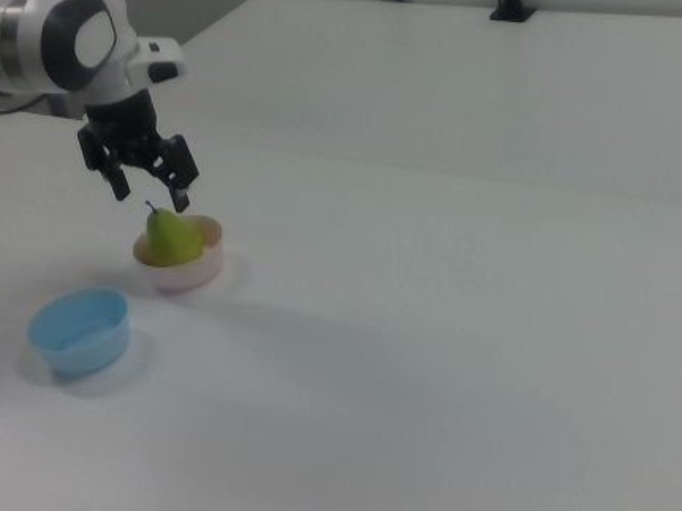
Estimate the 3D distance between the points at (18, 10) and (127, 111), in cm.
18.4
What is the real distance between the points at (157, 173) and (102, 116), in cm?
9.6
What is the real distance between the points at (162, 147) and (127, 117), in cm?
5.3
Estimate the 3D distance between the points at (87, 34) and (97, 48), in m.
0.02
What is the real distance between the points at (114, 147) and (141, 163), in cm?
3.7
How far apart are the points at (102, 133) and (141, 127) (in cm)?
4.5
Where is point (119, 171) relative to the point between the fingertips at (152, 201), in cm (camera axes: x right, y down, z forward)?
-4.2, -3.8, 0.0
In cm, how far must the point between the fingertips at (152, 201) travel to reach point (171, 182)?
7.3
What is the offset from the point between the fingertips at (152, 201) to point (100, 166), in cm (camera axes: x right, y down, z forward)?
-6.3, -4.3, -0.8
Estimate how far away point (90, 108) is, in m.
1.09
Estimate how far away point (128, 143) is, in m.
1.14
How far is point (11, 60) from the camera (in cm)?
93.9
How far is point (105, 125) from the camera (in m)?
1.10
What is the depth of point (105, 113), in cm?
108.5
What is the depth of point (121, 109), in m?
1.09
